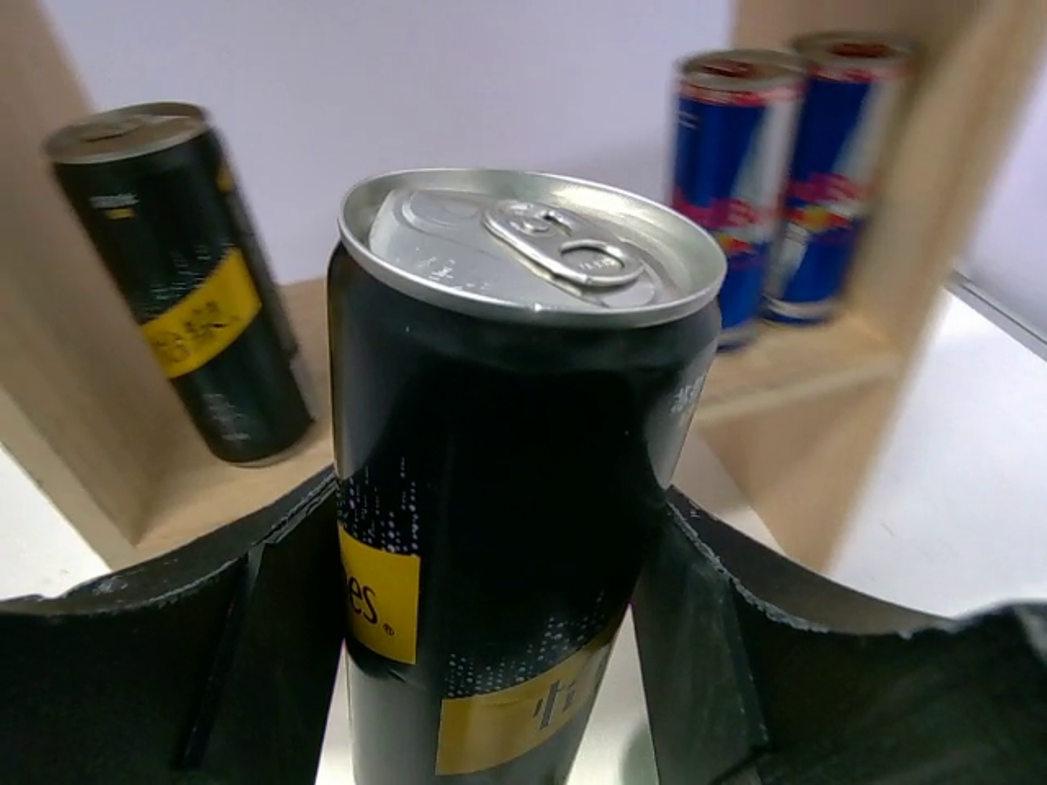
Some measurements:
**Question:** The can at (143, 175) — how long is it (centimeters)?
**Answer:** roughly 15.1 cm

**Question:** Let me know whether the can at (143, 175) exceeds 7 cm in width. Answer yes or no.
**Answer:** no

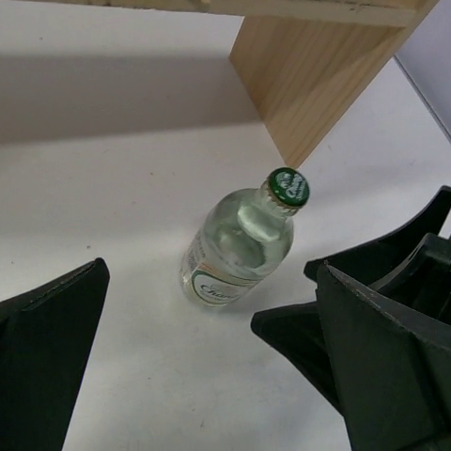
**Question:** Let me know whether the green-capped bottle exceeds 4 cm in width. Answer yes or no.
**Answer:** yes

